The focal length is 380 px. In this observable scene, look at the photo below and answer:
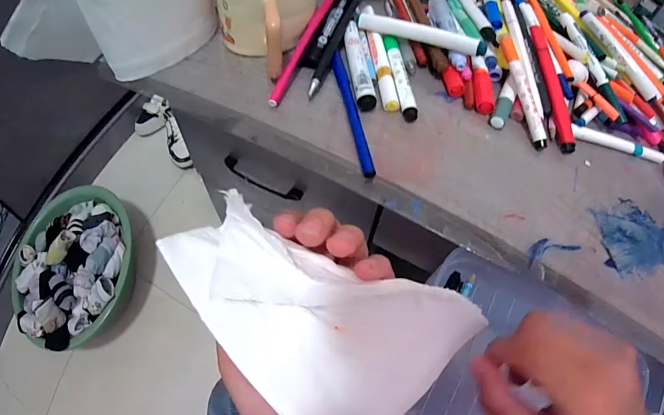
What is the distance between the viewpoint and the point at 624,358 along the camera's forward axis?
0.135m

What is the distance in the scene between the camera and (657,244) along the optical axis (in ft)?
0.838

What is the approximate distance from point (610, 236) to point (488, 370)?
181mm

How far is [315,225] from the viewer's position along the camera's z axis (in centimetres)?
17.9

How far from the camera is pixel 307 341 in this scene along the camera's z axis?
0.185m

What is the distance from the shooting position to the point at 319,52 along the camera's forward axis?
316mm

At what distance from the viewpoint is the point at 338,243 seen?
6.85 inches

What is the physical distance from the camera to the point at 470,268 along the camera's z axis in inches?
12.93

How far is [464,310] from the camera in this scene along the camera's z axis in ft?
0.633

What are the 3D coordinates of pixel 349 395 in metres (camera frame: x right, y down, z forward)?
(0.007, 0.092, 0.173)

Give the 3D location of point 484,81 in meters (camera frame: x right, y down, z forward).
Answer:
(0.129, -0.118, 0.312)

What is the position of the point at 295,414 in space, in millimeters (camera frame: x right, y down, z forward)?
(-21, 97, 164)

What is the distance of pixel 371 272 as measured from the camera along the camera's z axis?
0.178m
